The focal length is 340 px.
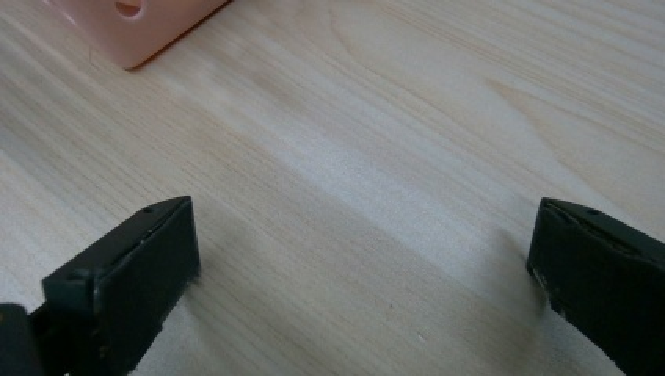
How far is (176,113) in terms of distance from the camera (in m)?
0.14

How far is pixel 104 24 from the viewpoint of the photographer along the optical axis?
123mm

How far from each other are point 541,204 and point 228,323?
3.70 inches

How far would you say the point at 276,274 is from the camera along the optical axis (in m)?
0.11

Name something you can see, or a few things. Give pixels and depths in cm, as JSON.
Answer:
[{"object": "basket", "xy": [137, 27], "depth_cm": 13.1}]

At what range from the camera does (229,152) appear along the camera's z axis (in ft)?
0.42

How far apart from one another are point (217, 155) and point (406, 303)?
0.276 feet

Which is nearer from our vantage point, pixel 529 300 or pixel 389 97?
pixel 529 300

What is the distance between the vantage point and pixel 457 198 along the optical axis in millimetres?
120

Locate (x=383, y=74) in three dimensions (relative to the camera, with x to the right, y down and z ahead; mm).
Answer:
(21, -47, 142)

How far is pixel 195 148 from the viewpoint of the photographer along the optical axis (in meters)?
0.13

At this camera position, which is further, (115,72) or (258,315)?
(115,72)

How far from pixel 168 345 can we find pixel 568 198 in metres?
0.14

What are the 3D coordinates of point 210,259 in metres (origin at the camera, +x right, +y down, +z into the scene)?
(-0.040, 0.024, 0.112)

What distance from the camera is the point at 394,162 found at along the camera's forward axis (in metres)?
0.12

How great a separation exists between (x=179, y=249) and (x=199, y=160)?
0.179 ft

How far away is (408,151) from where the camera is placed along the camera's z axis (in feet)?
0.42
